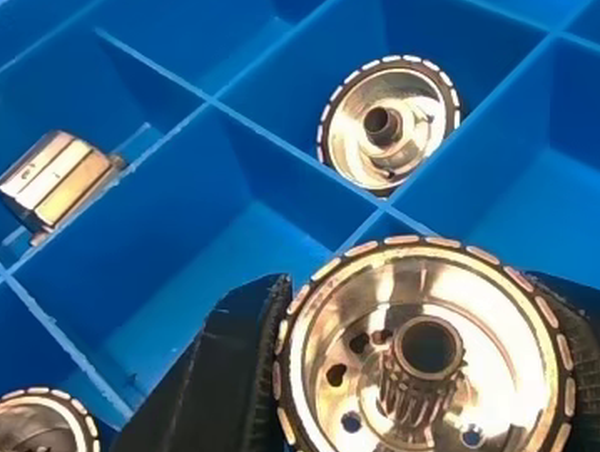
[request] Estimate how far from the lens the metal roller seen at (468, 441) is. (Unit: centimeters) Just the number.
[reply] 7.8
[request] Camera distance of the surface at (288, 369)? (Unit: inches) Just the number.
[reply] 3.2
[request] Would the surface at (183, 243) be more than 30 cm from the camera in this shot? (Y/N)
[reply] N
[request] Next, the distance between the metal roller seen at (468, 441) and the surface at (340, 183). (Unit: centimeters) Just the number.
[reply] 6.2
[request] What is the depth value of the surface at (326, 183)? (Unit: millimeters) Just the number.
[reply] 134
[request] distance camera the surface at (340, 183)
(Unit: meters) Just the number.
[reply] 0.129
